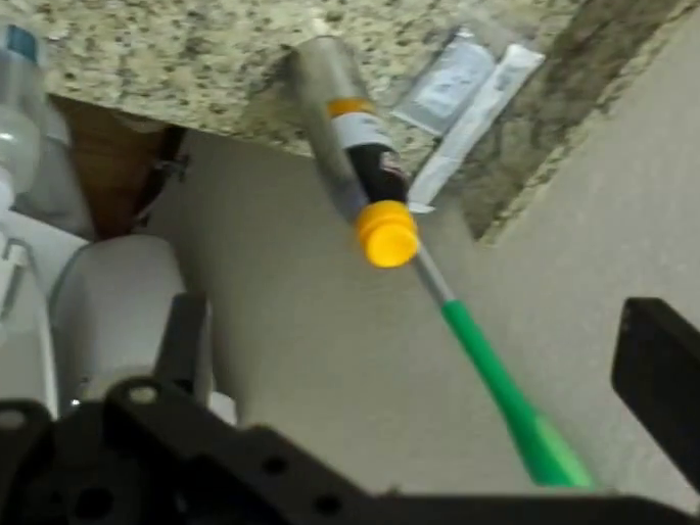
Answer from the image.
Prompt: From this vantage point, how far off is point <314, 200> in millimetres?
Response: 967 millimetres

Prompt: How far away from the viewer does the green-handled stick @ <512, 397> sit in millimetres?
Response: 525 millimetres

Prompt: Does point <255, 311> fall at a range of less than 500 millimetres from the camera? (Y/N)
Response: N

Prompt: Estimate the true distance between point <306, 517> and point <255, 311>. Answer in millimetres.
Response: 989 millimetres

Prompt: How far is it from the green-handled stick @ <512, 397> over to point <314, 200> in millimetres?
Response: 499 millimetres

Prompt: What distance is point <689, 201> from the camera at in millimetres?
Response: 525 millimetres

